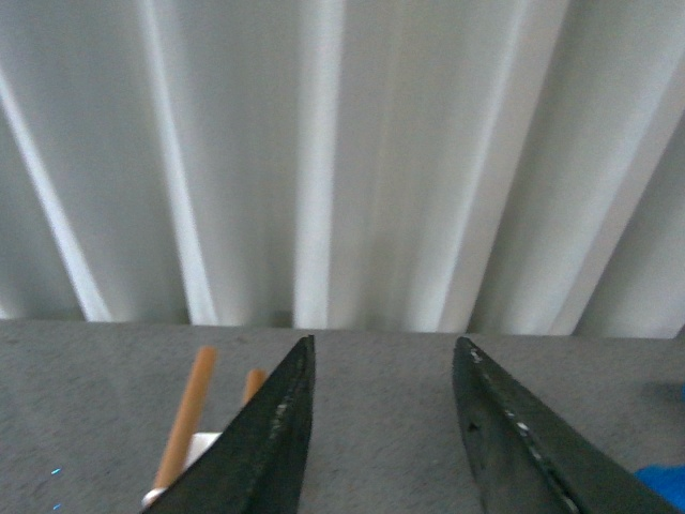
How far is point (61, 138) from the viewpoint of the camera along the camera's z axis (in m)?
0.424

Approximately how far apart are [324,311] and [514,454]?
1.663 ft

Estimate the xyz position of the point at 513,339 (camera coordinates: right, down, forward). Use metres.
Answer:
(0.240, 0.107, 0.598)

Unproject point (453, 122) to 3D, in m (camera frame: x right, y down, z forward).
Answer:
(0.115, -0.147, 0.442)

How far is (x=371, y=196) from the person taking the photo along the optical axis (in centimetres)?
49.1

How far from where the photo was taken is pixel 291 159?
466 mm

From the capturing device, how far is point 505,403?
0.247 ft

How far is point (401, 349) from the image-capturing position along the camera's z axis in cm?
56.8

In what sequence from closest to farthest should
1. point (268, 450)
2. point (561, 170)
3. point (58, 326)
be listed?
point (268, 450), point (561, 170), point (58, 326)

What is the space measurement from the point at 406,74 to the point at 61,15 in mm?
320

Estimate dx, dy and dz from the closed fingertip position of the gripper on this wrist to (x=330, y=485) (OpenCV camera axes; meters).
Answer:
(-0.020, 0.189, 0.302)

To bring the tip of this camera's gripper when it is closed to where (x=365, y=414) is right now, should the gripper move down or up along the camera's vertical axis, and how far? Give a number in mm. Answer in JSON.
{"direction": "down", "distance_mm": 147}

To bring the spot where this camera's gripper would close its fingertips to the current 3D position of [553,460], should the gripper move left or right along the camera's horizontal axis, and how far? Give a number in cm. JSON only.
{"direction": "right", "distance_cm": 2.3}

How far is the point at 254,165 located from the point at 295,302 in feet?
0.641

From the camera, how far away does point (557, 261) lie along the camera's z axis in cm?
52.6

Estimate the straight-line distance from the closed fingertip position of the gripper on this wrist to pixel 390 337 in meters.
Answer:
0.495

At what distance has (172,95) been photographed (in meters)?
0.389

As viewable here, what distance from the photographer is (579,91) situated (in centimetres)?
42.7

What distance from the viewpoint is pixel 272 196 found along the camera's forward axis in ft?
1.652

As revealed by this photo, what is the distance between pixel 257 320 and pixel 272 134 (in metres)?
0.272

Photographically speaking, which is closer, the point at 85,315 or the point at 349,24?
the point at 349,24

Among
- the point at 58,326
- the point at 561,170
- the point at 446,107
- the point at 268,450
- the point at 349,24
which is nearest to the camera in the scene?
the point at 268,450

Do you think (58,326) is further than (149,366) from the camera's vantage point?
Yes

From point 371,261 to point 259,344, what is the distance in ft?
0.596

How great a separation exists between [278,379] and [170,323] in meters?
0.597

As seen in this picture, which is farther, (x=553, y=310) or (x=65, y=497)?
(x=553, y=310)

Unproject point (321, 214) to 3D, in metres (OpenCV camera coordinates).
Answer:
(-0.023, -0.055, 0.480)
